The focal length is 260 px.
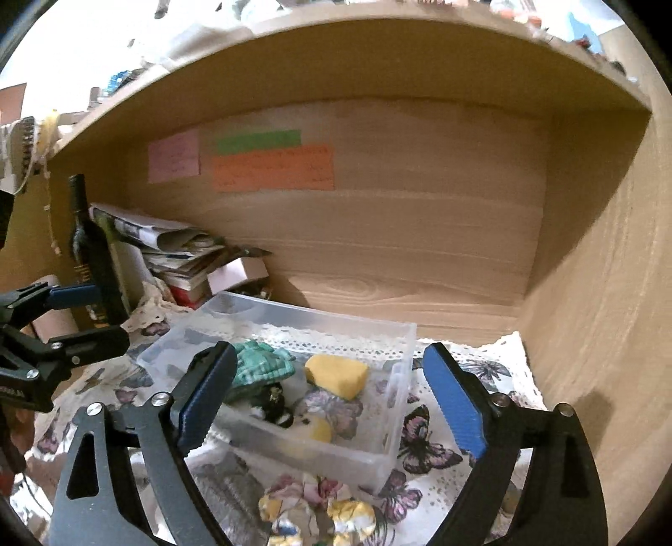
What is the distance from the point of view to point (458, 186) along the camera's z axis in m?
0.303

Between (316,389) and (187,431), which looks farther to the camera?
(316,389)

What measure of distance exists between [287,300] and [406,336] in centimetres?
23.3

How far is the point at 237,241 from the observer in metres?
0.420

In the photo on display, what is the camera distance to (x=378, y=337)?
30.0 cm

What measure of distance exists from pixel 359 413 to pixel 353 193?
0.277m

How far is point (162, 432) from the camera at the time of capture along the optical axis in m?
0.054

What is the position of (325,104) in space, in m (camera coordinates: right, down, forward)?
(-0.006, -0.237, 0.294)

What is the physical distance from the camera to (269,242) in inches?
16.00

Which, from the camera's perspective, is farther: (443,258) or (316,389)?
(443,258)

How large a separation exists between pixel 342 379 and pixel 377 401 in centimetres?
4.9

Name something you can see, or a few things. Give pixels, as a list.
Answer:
- crumpled floral cloth (319, 513)
- bin (399, 378)

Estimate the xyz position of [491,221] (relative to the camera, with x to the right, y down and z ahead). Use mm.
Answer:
(228, -80, 308)

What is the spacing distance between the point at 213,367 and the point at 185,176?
42.8 centimetres

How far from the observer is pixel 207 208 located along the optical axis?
1.331 feet

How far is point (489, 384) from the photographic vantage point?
252 mm

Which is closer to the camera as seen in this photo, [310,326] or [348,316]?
[348,316]

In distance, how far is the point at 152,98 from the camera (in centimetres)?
16.1
